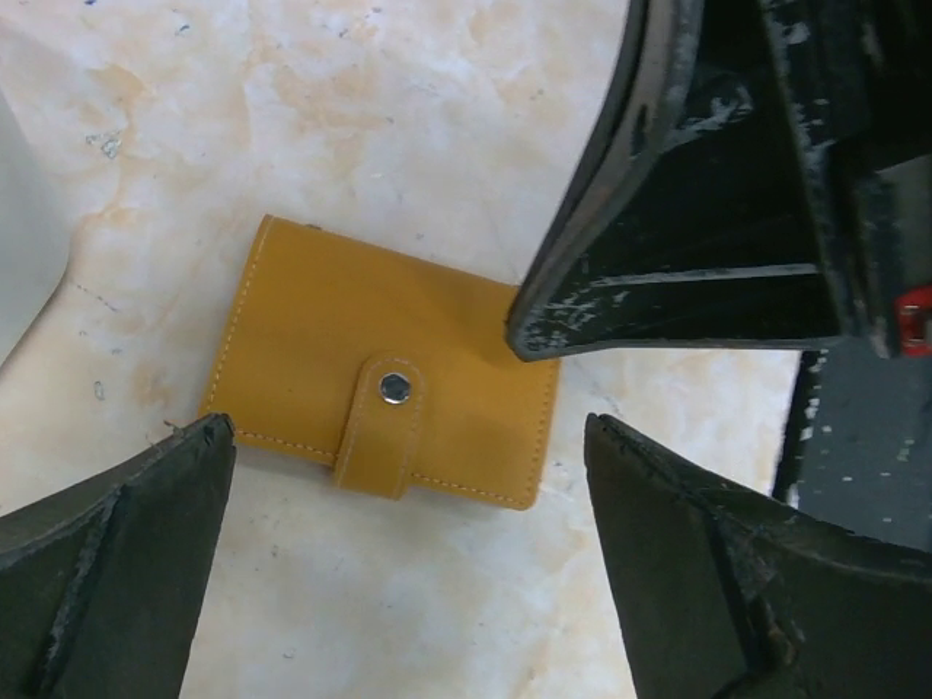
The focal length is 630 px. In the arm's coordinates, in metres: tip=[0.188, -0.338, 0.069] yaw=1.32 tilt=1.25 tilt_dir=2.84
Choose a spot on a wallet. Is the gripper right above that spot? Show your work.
Wallet: pixel (372, 382)
Spot straight below the gripper: (386, 460)
Gap right in the image ≈ -0.006 m
Gap up in the image ≈ 0.022 m
Image right, in the arm's axes = (cos(yaw), sin(yaw)) = (cos(1.32), sin(1.32)) = (0.248, 0.969)
Image up, in the arm's axes = (-sin(yaw), cos(yaw)) = (-0.969, 0.248)
Move = gap right × image right + gap up × image up = -0.006 × (0.248, 0.969) + 0.022 × (-0.969, 0.248) = (-0.023, 0.000) m
New position = tip + move = (0.188, -0.338) + (-0.023, 0.000) = (0.165, -0.338) m
Length of the move = √((-0.023)² + 0.000²) = 0.023 m
Lined up (within 0.02 m)? 0.023 ≥ 0.02, so no
